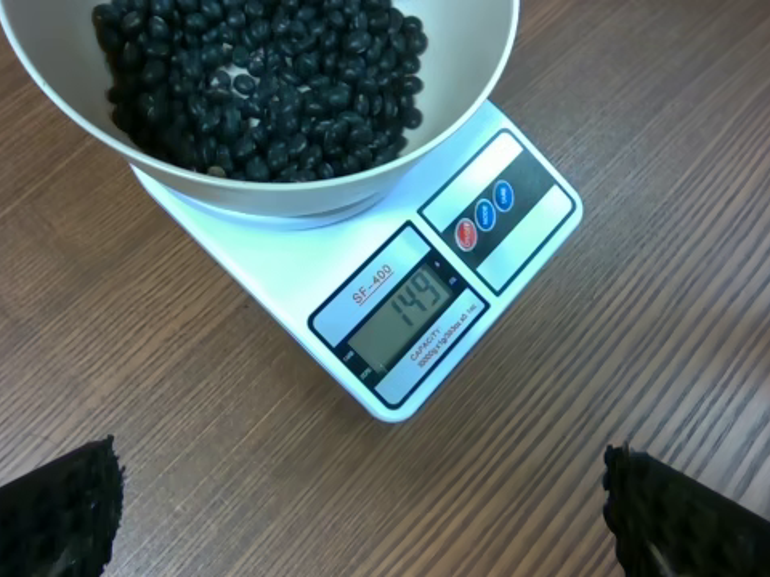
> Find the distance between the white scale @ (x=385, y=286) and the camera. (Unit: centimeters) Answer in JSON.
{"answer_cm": 23.5}
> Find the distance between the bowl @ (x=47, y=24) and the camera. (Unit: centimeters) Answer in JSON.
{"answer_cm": 16.8}
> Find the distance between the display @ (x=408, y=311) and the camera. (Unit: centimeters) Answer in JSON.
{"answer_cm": 23.6}
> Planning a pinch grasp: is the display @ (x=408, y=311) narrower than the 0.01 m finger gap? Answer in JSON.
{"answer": false}
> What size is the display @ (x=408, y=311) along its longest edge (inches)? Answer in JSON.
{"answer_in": 2.0}
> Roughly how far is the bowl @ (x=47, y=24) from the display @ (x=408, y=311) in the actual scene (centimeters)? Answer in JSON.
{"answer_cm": 17.0}
